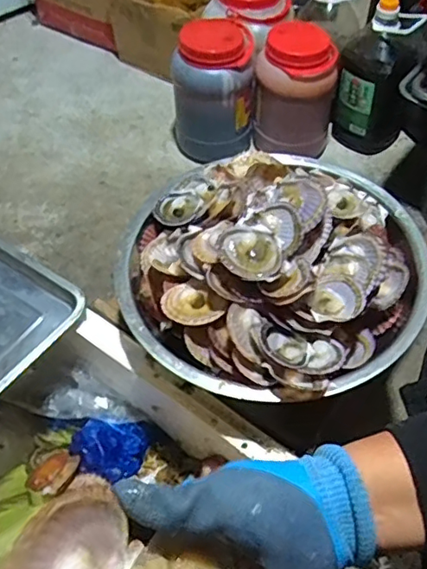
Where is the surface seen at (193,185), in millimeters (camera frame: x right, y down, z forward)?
(-25, -130, 740)

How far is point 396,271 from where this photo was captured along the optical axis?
68.2cm

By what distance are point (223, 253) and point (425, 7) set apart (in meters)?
0.999

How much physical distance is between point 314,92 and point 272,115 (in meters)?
0.143

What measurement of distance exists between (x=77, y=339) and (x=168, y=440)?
0.607ft

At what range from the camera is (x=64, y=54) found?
1648 millimetres

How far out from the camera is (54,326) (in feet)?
2.380

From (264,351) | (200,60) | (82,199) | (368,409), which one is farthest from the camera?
(82,199)

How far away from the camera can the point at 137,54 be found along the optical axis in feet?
4.956

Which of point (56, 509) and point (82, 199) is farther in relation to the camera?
point (82, 199)

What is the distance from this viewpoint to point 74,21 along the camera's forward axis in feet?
5.319

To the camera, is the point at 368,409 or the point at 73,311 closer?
the point at 73,311

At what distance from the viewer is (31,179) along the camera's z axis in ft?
4.276

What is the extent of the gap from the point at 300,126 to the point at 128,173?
413 mm

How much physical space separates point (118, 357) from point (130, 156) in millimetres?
746

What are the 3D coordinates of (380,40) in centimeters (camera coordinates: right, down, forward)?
(35.1, -51.2, 113.7)

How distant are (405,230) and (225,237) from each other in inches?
9.89

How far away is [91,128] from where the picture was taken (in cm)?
141.3

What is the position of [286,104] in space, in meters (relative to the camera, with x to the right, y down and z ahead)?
(0.165, -0.404, 1.239)

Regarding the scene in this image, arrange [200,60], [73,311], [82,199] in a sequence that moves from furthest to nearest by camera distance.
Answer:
[82,199] > [200,60] > [73,311]

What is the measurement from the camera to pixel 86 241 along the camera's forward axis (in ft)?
3.915

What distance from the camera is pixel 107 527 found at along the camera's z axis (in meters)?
0.326

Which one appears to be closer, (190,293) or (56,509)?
(56,509)
